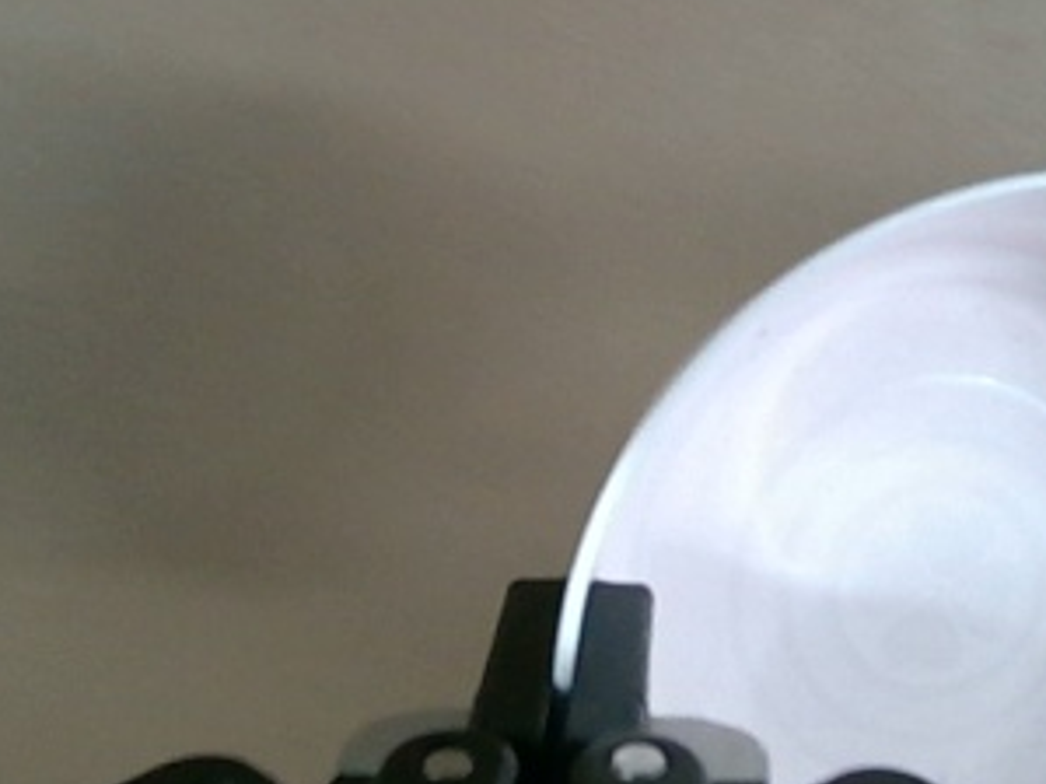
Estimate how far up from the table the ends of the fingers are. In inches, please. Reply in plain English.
The tool tip's height over the table is 7.5 inches.
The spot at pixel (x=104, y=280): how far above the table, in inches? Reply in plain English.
Relative to the table, the height of the spot at pixel (x=104, y=280) is 0.0 inches.
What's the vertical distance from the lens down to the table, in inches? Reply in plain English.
The lens's height over the table is 13.6 inches.
